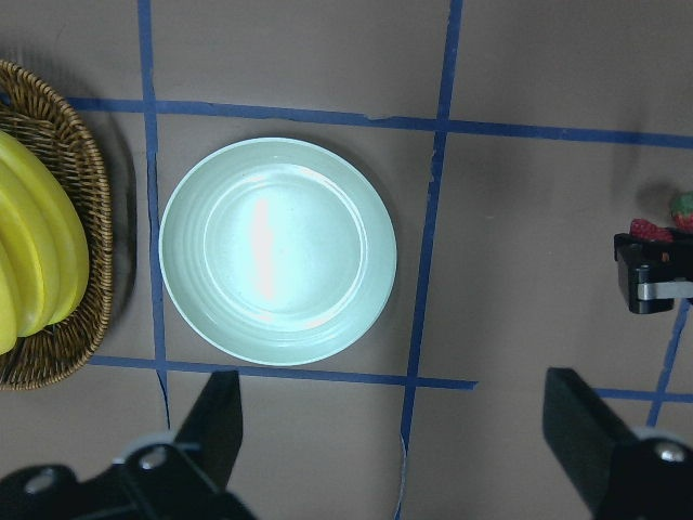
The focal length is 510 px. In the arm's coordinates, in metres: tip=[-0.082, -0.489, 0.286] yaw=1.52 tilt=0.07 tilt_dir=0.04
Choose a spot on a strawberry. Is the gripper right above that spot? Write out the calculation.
Strawberry: at (643, 230)
Where the gripper would land: (373, 218)
Error right in the picture ≈ 0.194 m
Error up in the picture ≈ -0.002 m
Picture right, in the arm's axes = (cos(yaw), sin(yaw)) = (cos(1.52), sin(1.52)) = (0.051, 0.999)
Picture up, in the arm's axes = (-sin(yaw), cos(yaw)) = (-0.999, 0.051)
Move = error right * picture right + error up * picture up = 0.194 * (0.051, 0.999) + (-0.002) * (-0.999, 0.051) = (0.012, 0.194) m
Target = tip + move = (-0.082, -0.489) + (0.012, 0.194) = (-0.070, -0.295) m
Distance to move = sqrt(0.012^2 + 0.194^2) = 0.194 m
Lined up (within 0.02 m)? 0.194 >= 0.02, so no
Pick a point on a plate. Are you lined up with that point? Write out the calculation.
Plate: at (277, 249)
Where the gripper would land: (373, 218)
Error right in the picture ≈ -0.083 m
Error up in the picture ≈ -0.029 m
Picture right, in the arm's axes = (cos(yaw), sin(yaw)) = (cos(1.52), sin(1.52)) = (0.051, 0.999)
Picture up, in the arm's axes = (-sin(yaw), cos(yaw)) = (-0.999, 0.051)
Move = error right * picture right + error up * picture up = -0.083 * (0.051, 0.999) + (-0.029) * (-0.999, 0.051) = (0.025, -0.084) m
Target = tip + move = (-0.082, -0.489) + (0.025, -0.084) = (-0.057, -0.573) m
Distance to move = sqrt(0.025^2 + (-0.084)^2) = 0.088 m
Lined up (within 0.02 m)? 0.088 >= 0.02, so no
